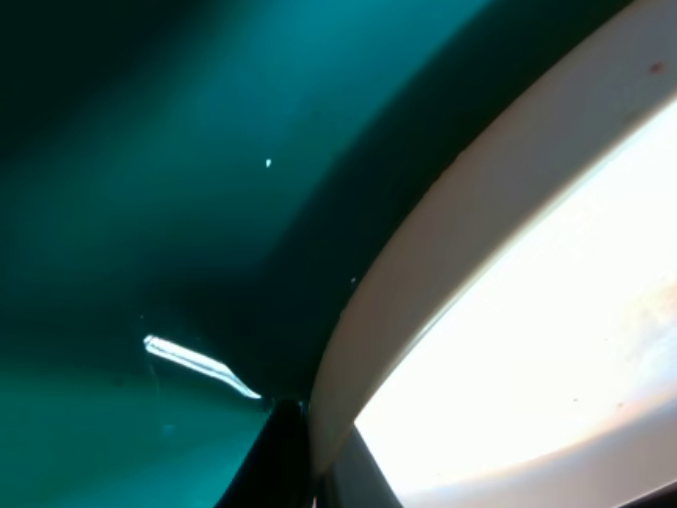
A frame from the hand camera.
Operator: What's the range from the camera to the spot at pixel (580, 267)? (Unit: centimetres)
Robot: 10.6 centimetres.
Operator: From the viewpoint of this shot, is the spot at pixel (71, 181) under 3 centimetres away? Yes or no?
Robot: No.
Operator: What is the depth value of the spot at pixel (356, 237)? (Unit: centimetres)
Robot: 8.4 centimetres.
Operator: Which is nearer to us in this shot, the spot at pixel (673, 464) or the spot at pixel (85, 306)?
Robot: The spot at pixel (85, 306).
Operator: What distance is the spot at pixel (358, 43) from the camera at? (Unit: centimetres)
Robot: 6.2 centimetres.
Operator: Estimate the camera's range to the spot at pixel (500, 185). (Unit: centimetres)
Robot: 7.1 centimetres.
